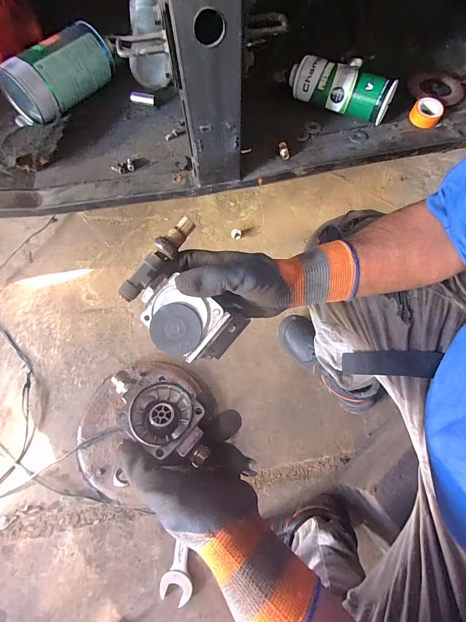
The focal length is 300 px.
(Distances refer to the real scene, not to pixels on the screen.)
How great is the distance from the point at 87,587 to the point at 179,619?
192mm

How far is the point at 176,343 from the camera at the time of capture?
28.7cm

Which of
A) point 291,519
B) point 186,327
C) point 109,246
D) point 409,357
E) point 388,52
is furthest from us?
point 109,246

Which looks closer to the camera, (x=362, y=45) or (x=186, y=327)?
(x=186, y=327)

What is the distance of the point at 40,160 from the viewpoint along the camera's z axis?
0.486 m

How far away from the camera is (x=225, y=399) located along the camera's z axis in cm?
74.1

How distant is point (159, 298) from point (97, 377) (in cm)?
56.6

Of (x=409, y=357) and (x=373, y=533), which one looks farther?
(x=373, y=533)

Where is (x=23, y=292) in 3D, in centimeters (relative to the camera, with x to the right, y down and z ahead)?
(-57.8, -5.1, 84.5)

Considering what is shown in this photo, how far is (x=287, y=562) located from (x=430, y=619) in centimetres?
16.2

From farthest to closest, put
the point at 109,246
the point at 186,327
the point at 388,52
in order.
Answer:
the point at 109,246
the point at 388,52
the point at 186,327

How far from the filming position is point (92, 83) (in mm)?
542

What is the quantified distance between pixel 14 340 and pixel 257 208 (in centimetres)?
77.9

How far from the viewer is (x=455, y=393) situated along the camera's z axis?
0.289 m

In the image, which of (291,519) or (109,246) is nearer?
(291,519)

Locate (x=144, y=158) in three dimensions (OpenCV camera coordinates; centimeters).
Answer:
(-15.0, -26.0, 51.9)

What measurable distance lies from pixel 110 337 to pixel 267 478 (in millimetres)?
516

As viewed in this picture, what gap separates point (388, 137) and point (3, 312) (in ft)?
3.232

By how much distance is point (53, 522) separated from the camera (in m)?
0.641

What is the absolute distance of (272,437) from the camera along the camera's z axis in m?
0.701

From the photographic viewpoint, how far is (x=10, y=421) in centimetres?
71.9

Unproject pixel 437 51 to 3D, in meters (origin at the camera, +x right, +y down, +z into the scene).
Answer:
(0.430, -0.544, 0.634)

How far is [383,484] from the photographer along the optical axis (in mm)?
488
